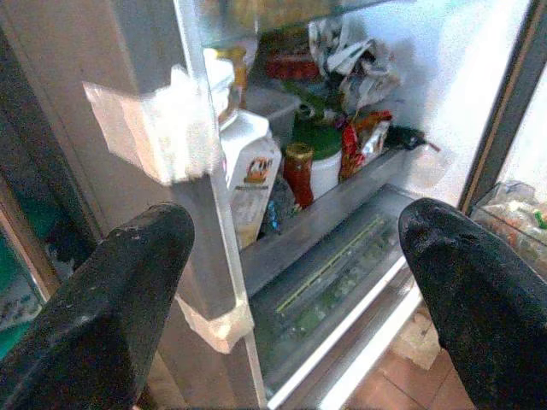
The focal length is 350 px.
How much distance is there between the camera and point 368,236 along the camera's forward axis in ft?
2.024

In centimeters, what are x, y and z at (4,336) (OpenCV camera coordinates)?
(-29.5, 14.4, 37.5)

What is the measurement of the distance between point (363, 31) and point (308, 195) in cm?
31.2

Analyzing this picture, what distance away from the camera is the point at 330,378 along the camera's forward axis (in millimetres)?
621

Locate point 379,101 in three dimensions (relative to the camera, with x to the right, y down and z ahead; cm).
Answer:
(17.4, -17.3, 58.0)

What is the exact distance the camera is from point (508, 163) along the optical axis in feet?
1.735

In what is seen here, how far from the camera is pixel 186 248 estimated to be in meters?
0.098

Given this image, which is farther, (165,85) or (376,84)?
(376,84)

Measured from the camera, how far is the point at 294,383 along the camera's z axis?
1.407 ft

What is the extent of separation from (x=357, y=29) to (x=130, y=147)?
21.91 inches

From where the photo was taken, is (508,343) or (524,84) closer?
(508,343)

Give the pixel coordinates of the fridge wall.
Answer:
(203, 243)

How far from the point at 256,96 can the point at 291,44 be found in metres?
0.127

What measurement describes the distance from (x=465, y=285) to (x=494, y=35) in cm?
54.8

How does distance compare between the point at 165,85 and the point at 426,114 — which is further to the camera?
the point at 426,114

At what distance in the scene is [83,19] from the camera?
0.130 meters

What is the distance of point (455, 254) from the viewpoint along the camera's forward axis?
2.87 inches

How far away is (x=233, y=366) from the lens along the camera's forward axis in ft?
0.893
